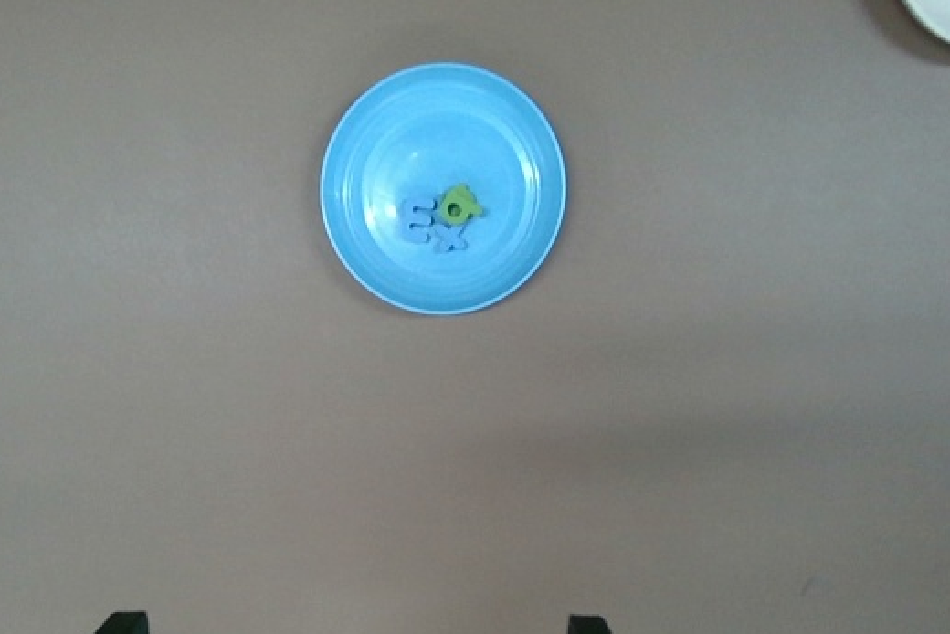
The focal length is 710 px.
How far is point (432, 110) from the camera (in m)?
0.578
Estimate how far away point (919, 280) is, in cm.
60.4
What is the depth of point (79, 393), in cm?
63.3
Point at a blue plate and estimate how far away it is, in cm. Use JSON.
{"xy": [443, 189], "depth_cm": 59.2}
